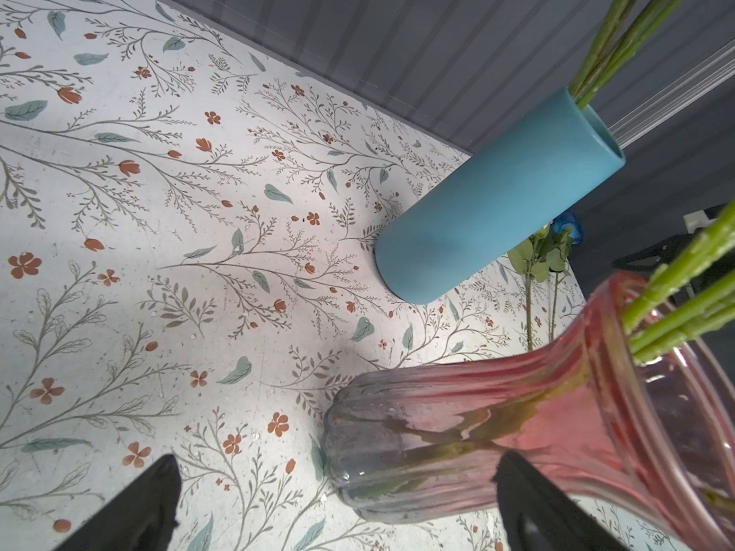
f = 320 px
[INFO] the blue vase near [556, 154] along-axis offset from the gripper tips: 0.180m.
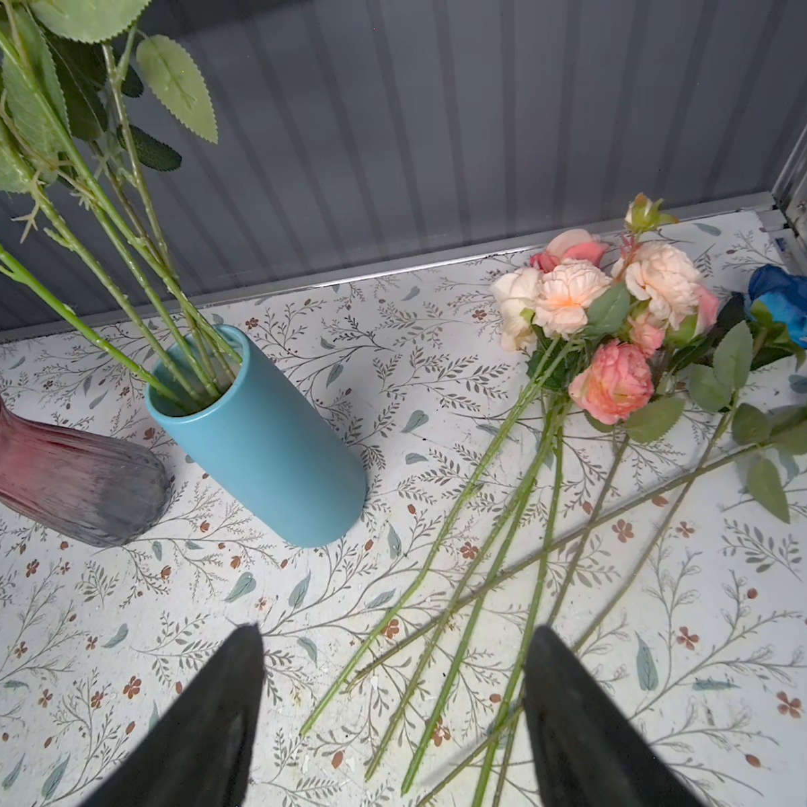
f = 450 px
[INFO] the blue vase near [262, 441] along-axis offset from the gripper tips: 0.187m.
